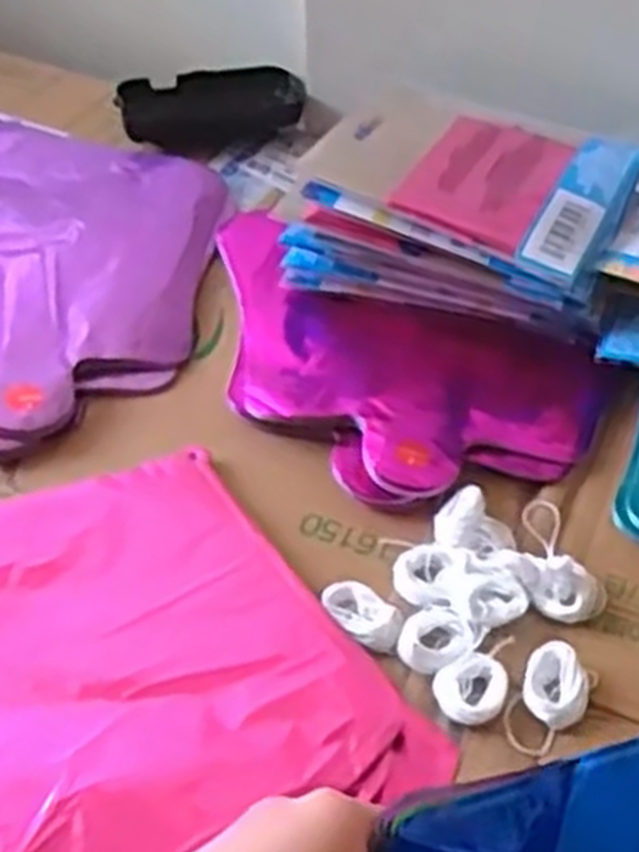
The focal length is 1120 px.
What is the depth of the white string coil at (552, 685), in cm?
42.8
